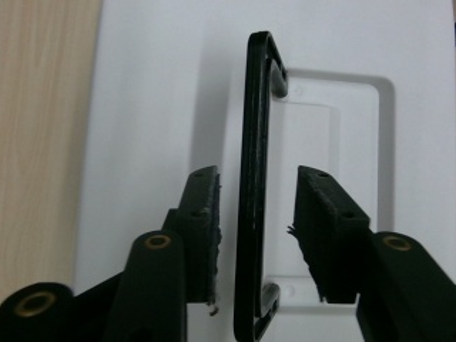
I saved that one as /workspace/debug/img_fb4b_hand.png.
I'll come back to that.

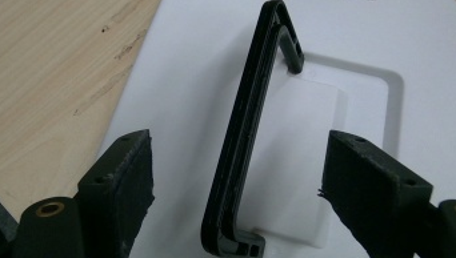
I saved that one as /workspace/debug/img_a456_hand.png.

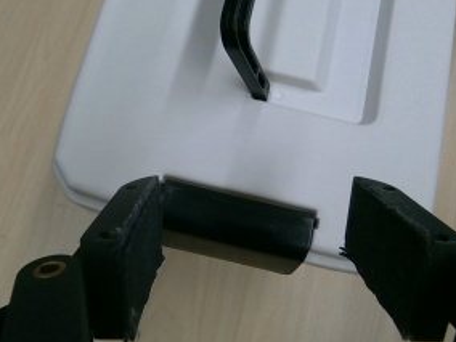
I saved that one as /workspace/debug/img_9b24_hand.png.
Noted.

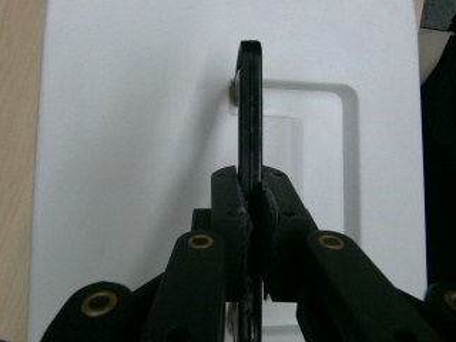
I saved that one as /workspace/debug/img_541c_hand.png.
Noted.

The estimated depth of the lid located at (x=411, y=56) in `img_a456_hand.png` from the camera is 16.2 centimeters.
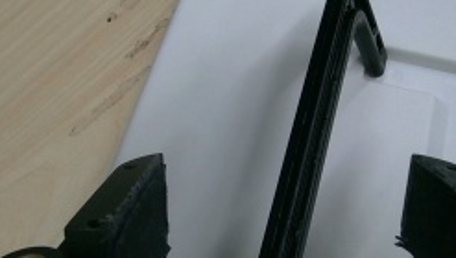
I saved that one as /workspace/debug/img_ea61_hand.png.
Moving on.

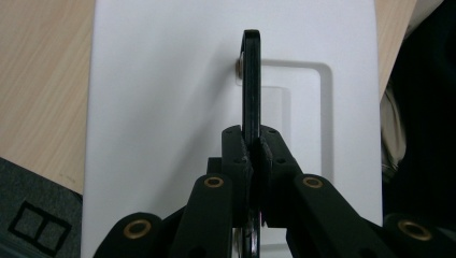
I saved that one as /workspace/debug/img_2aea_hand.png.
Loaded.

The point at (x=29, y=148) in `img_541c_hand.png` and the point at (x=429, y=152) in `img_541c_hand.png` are 49.7 centimeters apart.
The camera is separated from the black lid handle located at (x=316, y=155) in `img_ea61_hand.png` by 10.5 centimeters.
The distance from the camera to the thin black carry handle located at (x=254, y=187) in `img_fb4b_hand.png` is 8.5 centimeters.
